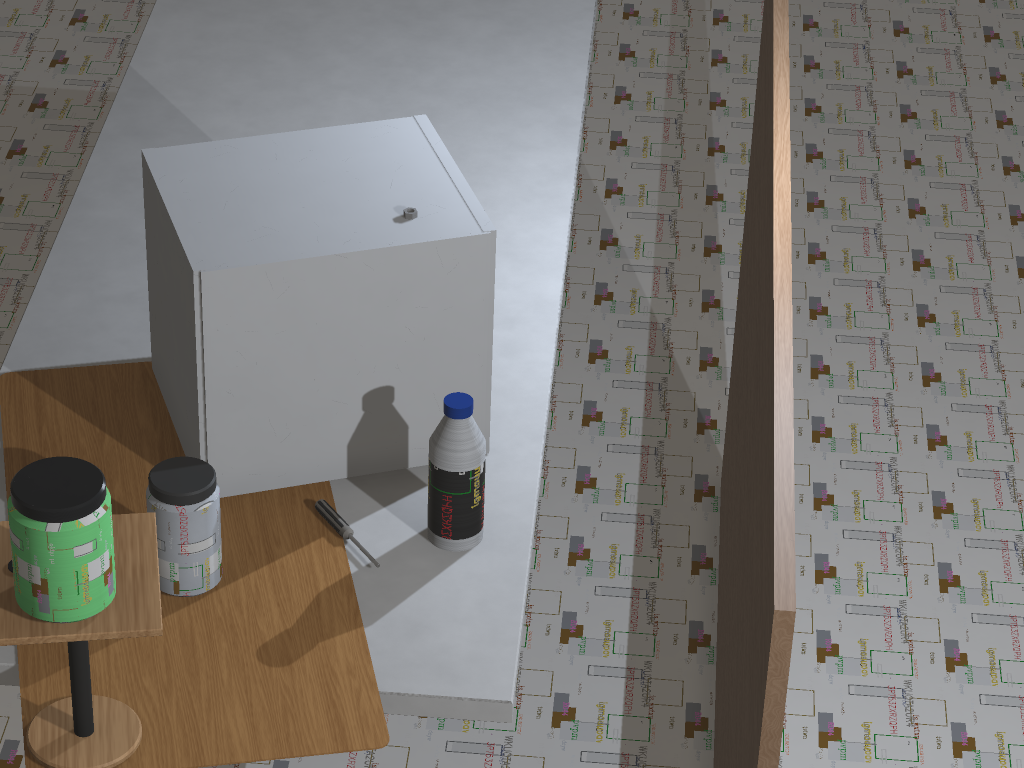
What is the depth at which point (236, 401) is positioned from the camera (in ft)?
9.351

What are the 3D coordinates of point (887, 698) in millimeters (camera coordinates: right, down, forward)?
(543, 455, 4007)

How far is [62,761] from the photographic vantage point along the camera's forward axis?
254.9 centimetres

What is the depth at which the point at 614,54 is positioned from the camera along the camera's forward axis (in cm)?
568.5

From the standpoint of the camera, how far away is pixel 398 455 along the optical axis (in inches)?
116.26

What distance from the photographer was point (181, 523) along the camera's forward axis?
2711mm

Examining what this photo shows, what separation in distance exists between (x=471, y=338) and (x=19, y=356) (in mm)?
562

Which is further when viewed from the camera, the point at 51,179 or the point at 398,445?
the point at 51,179

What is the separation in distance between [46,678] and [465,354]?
1.853 ft

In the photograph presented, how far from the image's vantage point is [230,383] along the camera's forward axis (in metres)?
2.836

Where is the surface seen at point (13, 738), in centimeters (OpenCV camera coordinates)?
(-69.7, 49.6, 387.5)

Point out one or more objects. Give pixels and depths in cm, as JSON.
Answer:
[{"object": "screwdriver", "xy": [340, 526], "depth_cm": 285.5}, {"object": "jar", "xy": [186, 525], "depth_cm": 271.3}]

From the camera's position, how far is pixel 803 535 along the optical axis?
432.9 cm

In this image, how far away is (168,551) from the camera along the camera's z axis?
2733mm

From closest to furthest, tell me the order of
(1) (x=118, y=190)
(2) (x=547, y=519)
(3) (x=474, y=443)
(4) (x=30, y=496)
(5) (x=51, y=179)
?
(4) (x=30, y=496) < (3) (x=474, y=443) < (1) (x=118, y=190) < (2) (x=547, y=519) < (5) (x=51, y=179)

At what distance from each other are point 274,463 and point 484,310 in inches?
10.77

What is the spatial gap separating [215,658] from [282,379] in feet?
1.050

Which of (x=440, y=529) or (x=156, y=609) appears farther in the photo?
(x=440, y=529)
